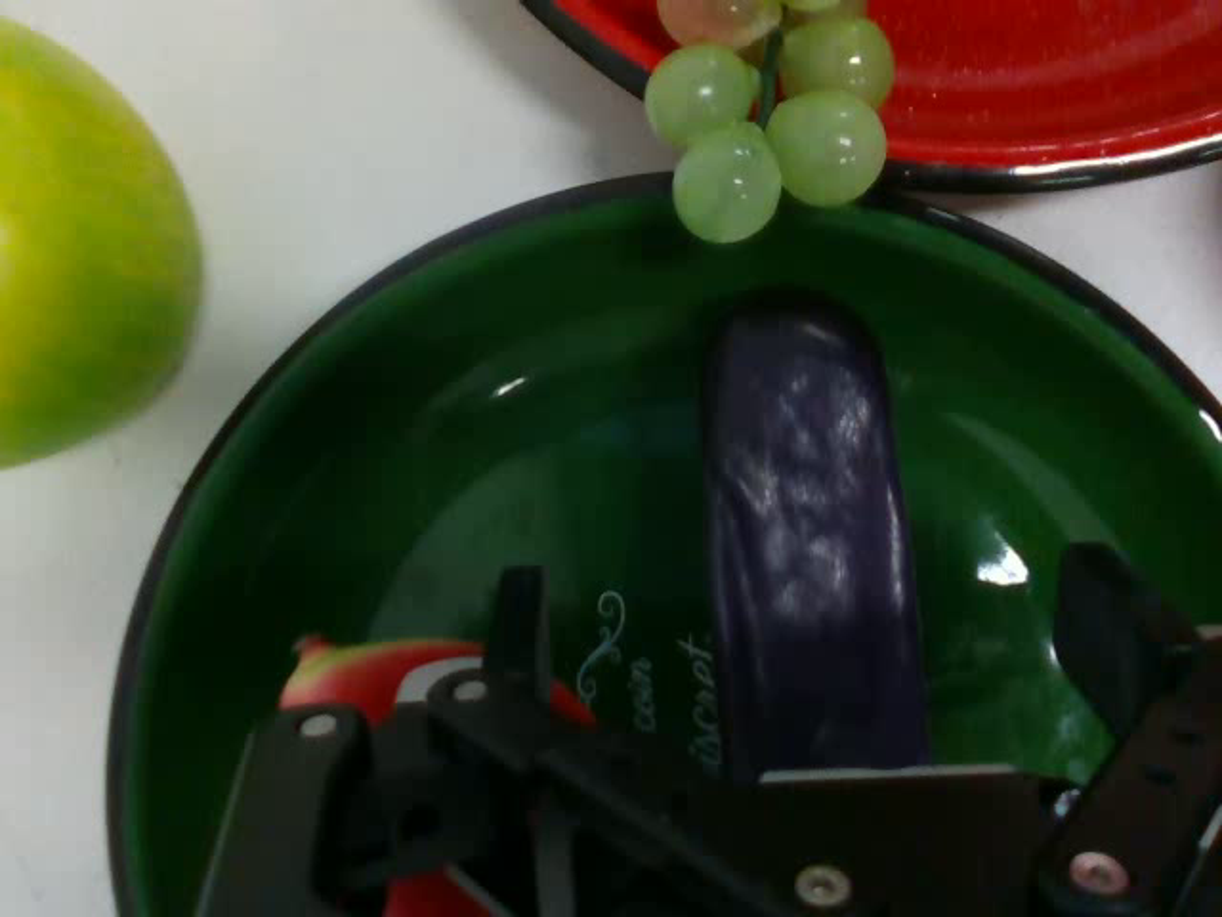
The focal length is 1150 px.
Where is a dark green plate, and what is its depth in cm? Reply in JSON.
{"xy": [382, 440], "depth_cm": 23.1}
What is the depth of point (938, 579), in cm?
22.9
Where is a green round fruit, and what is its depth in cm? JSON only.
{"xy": [79, 251], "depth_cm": 18.6}
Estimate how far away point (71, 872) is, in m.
0.239
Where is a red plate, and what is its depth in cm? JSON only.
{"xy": [1070, 77], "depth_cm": 23.1}
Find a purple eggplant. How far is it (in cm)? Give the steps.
Pixel: (810, 497)
Edge pixels: (709, 545), (907, 531)
Apparent size = sqrt((907 - 709)**2 + (545 - 531)**2) = 198 px
Physical size ~ 3.5 cm
Depth = focal length * physical size / apparent size = 1150 * 3.5 / 198 = 20.3 cm
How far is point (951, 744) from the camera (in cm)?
22.7
